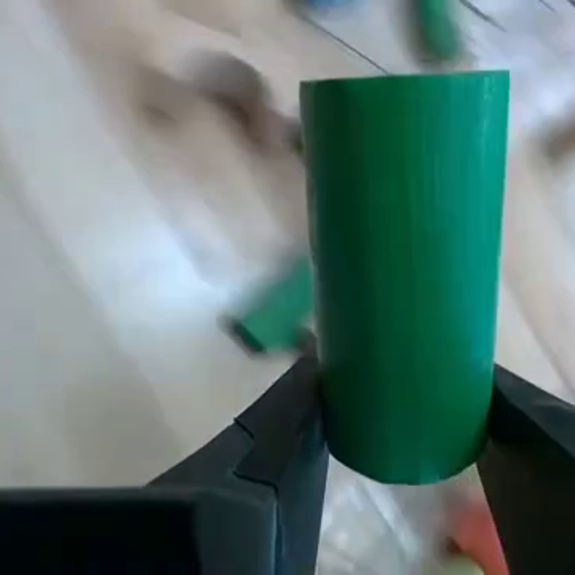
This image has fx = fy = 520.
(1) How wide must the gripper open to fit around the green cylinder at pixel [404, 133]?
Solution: around 1.1 inches
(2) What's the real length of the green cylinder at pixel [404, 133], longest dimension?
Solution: around 2.4 inches
